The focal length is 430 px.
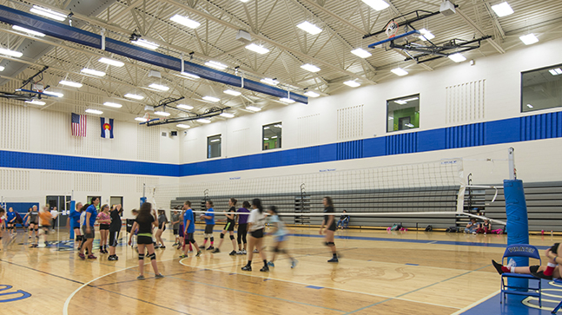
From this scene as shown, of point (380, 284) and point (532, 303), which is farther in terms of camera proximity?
point (380, 284)

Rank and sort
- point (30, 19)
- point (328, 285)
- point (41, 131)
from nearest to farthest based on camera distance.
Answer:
1. point (328, 285)
2. point (30, 19)
3. point (41, 131)

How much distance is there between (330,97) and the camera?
2535 cm

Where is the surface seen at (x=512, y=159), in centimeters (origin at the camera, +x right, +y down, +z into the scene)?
(403, 1, 803)

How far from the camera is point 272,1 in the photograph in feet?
51.3

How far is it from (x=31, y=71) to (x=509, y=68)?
2272 centimetres

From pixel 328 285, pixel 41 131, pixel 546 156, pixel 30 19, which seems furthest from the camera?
pixel 41 131

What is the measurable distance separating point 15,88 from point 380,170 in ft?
68.2

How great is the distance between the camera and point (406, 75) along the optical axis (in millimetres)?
21979

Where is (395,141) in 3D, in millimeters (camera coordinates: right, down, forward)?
(5719, -836, 22506)

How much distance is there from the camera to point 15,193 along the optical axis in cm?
2451

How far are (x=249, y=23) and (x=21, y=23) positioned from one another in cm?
763

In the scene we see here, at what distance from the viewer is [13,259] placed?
11109mm

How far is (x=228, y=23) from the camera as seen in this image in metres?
14.2

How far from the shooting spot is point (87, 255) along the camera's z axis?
37.6ft

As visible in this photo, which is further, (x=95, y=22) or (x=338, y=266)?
(x=95, y=22)

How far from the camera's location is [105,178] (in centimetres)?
2916

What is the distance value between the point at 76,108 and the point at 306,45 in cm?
1698

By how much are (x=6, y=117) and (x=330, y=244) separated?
23.2 metres

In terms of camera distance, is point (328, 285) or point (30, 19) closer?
point (328, 285)

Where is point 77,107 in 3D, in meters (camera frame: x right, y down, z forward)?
(-13.38, -3.31, 26.59)

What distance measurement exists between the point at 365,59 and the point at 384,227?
8485 millimetres

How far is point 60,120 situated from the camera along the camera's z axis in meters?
27.0
